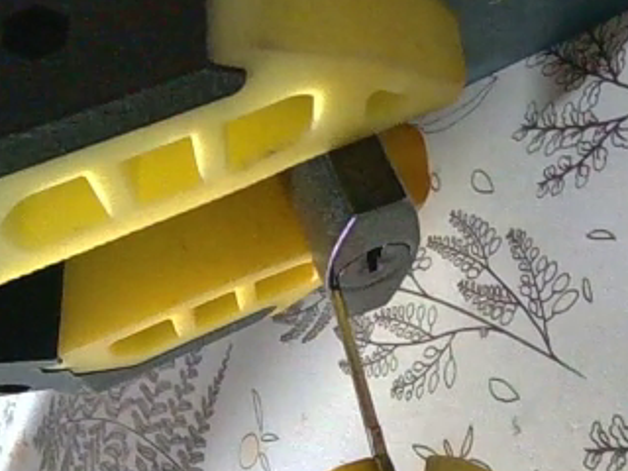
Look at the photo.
Q1. What's the camera's distance to the keyhole seen at (371, 265)? In inches, please. Number only.
A1. 4.0

Q2. Given 20in, is pixel (53, 417) nearer the camera than that? (Y/N)
A2. Y

Q3. Give me the depth of pixel (289, 470). In inches, please. Number only.
A3. 6.2

Q4. Depth-wise, pixel (230, 328) or pixel (532, 326): which comes first?
A4. pixel (532, 326)

